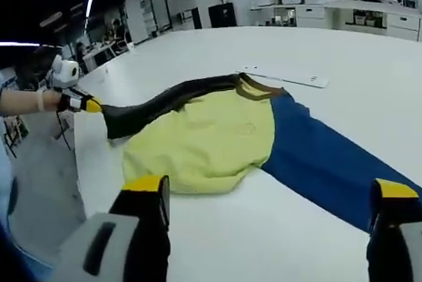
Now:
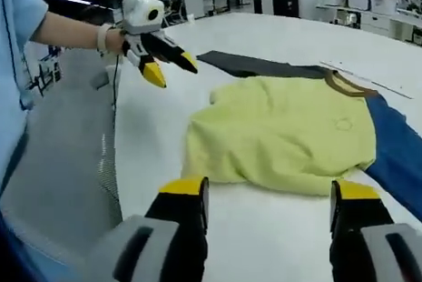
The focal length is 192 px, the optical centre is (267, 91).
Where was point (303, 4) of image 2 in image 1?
[238, 9]
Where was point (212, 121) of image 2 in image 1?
[137, 146]
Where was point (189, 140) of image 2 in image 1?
[124, 166]
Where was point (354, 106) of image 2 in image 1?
[259, 109]
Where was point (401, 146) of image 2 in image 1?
[302, 139]
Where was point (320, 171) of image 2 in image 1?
[217, 173]
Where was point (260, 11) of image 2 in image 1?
[199, 24]
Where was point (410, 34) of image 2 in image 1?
[351, 16]
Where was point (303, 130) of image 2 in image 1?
[208, 140]
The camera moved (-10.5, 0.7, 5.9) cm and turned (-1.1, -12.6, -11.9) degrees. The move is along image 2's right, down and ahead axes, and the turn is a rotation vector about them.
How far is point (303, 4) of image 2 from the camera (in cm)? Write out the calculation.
In image 1: (238, 9)
Lens distortion: too large to triangulate
Depth ≈ 269.0 cm
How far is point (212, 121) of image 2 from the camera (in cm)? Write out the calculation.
In image 1: (137, 146)
Lens distortion: too large to triangulate
Depth ≈ 26.8 cm
